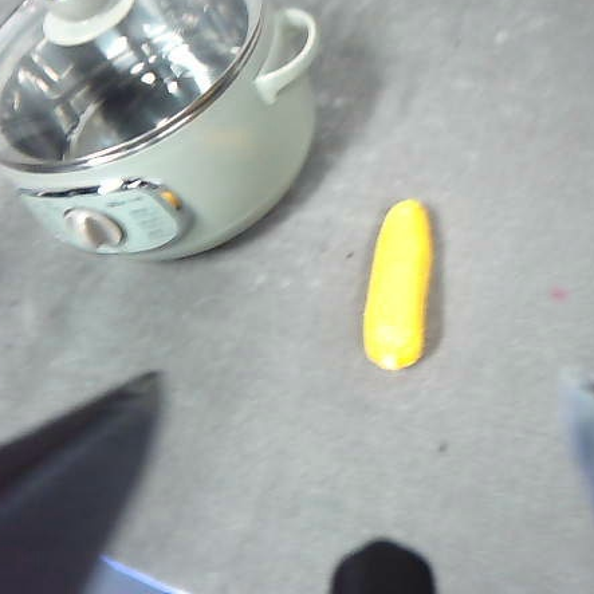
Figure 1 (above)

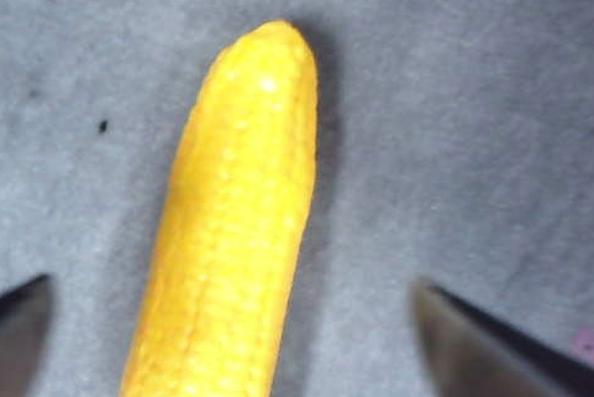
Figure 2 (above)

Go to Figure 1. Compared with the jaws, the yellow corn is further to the right in the image.
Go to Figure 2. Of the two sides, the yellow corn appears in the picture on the left.
